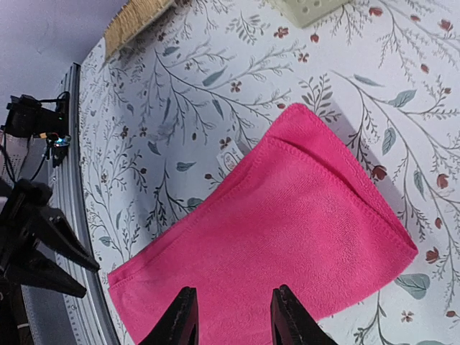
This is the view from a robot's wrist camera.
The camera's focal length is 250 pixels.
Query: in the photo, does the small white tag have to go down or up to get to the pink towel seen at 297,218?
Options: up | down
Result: down
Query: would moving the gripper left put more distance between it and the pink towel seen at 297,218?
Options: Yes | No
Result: Yes
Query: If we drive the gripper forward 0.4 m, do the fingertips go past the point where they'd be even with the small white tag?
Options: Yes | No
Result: Yes
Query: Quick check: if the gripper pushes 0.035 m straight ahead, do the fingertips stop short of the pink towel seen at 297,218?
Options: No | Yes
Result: Yes
